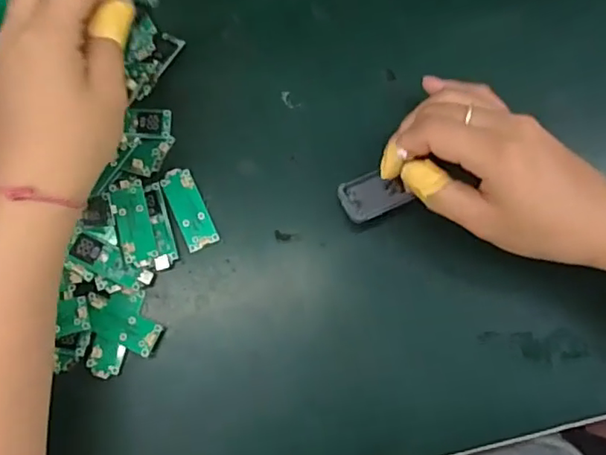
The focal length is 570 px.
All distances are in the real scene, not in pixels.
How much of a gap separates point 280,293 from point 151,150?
116mm

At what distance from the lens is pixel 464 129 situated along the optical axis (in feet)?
0.925

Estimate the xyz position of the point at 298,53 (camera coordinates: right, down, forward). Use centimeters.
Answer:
(-0.3, -11.4, 36.6)

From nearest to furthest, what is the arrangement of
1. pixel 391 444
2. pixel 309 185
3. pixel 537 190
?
1. pixel 537 190
2. pixel 391 444
3. pixel 309 185

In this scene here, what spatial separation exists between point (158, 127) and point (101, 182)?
49 mm

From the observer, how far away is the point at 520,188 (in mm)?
280

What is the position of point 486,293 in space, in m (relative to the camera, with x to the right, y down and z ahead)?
(0.103, 0.036, 0.330)

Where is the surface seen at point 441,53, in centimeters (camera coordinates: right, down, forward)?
(9.1, -11.5, 37.2)

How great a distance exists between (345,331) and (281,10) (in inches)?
8.30

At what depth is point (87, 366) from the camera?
0.321 m

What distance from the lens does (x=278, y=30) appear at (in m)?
0.369

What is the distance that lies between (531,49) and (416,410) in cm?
23.9

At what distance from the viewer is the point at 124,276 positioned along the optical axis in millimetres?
327

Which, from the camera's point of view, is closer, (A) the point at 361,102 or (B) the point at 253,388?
(B) the point at 253,388

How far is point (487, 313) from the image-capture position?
32.9cm

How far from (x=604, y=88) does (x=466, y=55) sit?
0.087m

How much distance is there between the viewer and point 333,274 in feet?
1.109

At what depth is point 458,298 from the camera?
1.085 feet

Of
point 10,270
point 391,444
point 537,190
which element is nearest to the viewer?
point 10,270

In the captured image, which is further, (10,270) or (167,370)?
(167,370)

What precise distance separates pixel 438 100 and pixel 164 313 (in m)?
0.194

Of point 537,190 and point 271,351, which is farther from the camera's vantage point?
point 271,351

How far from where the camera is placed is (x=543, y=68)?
0.368 meters
